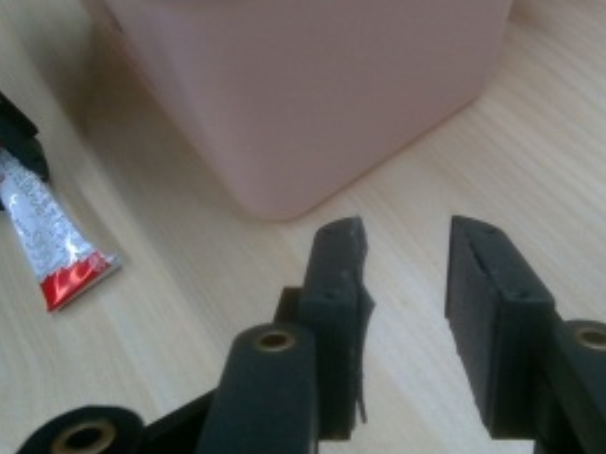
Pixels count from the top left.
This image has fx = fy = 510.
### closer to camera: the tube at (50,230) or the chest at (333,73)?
the chest

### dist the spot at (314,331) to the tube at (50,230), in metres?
0.198 meters

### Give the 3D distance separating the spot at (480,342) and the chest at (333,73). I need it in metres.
0.124 meters

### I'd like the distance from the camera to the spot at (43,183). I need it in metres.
0.249 meters

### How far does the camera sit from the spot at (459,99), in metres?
0.243 meters

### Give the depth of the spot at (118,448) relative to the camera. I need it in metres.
0.057 meters

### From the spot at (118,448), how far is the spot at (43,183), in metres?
0.221 meters

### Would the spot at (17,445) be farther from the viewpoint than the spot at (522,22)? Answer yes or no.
no

